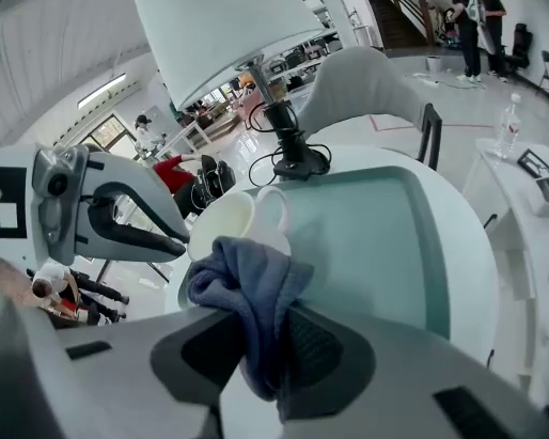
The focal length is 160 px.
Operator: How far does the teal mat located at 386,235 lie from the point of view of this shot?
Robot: 161 millimeters.
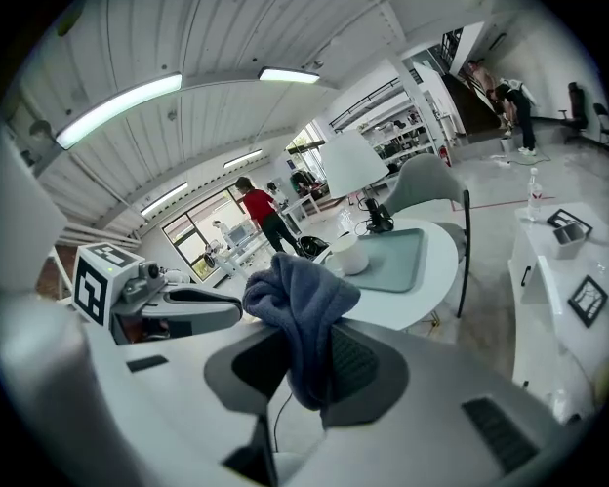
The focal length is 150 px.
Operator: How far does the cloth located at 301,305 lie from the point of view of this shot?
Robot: 93 millimeters.
